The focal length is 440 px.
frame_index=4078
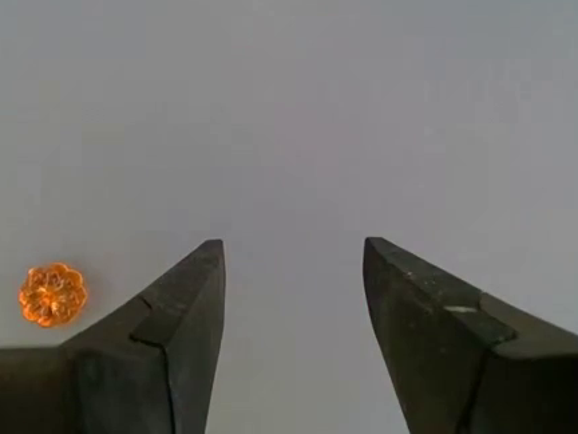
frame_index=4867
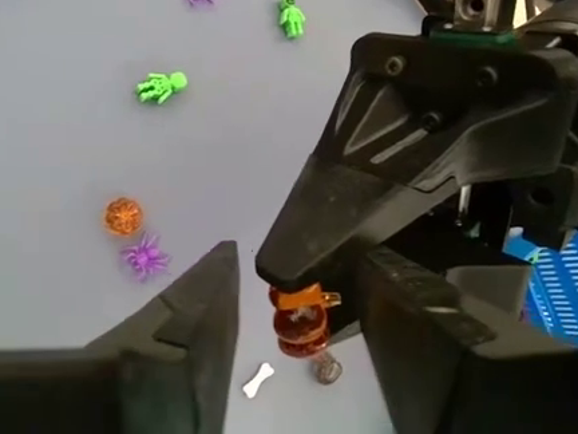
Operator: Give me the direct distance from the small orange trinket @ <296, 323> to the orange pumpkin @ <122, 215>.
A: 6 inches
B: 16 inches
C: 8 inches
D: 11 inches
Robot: C
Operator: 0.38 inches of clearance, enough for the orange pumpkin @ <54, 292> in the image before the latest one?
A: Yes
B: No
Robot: B
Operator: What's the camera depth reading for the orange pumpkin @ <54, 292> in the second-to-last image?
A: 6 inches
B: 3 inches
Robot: A
